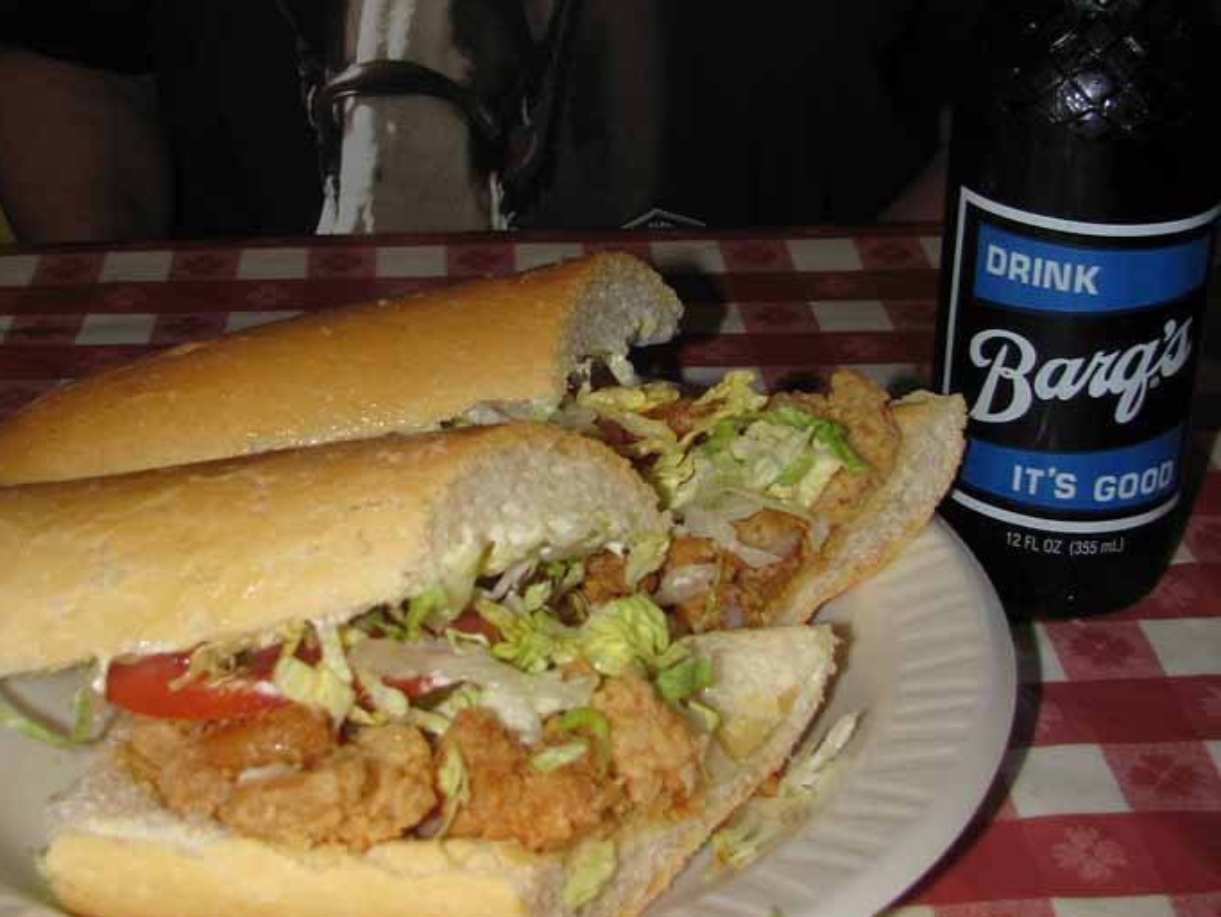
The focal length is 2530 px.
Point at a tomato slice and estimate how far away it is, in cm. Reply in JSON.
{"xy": [190, 694], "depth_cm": 48.2}
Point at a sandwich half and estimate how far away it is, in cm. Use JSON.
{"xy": [564, 371], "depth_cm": 58.6}
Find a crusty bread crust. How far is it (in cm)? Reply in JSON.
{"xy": [394, 876], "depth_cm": 44.5}
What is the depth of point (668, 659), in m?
0.496
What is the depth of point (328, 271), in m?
0.778
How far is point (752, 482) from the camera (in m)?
0.565
